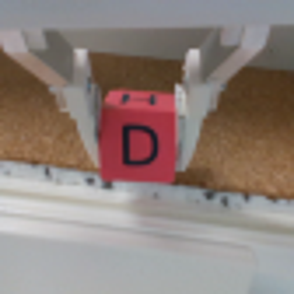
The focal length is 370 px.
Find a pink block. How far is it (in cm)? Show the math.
Location: (138, 141)
Endpoints: (103, 136), (173, 136)
Size in the image = 173 - 103 = 70 px
Physical size: about 3.3 cm
Distance = focal length * physical size / size in the image = 370 * 3.3 / 70 = 17.4 cm
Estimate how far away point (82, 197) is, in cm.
19.9
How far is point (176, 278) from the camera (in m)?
0.171
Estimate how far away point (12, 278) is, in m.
0.180
